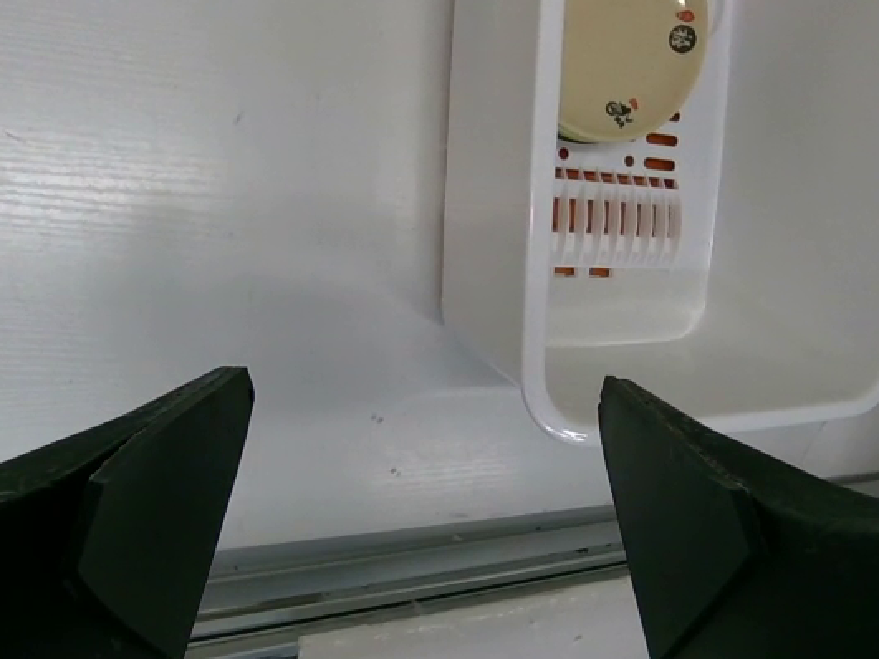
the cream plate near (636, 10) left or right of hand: Right
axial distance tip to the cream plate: 335 mm
